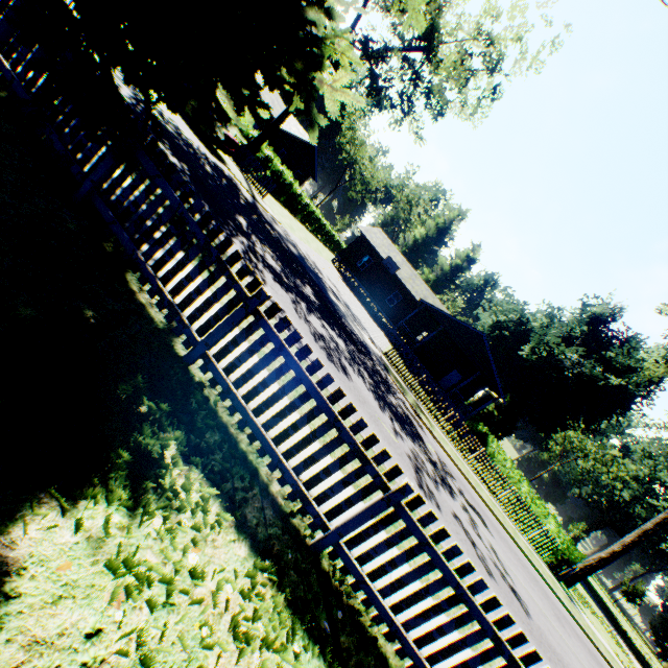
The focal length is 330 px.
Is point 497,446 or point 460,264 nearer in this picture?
point 497,446

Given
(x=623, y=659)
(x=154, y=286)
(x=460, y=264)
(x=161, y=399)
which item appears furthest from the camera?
(x=460, y=264)

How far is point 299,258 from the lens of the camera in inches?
675

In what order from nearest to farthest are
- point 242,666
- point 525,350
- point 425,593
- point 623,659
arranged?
point 242,666
point 425,593
point 623,659
point 525,350

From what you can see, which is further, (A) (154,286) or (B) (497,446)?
(B) (497,446)

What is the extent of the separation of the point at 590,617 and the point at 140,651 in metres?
27.6

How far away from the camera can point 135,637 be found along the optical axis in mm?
1884

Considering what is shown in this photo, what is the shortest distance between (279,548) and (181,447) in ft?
4.28

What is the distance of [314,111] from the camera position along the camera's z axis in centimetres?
442

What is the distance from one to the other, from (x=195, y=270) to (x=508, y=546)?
15.2 m

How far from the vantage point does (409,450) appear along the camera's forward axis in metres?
9.95

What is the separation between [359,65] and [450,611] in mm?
7623

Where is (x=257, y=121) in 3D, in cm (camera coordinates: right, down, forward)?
(-100, -277, 436)

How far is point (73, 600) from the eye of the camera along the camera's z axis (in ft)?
5.82

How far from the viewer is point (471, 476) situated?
53.1 ft

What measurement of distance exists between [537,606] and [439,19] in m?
33.6

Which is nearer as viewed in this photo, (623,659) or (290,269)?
(290,269)

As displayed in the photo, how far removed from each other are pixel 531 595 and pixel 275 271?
1317 centimetres

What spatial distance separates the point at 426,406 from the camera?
18797mm

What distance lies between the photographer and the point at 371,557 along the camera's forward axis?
138 inches

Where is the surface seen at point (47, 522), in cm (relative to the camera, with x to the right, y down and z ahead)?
(-163, 107, 190)

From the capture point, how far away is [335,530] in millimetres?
3496

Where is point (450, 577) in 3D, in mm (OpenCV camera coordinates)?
(1150, 2409, 3301)
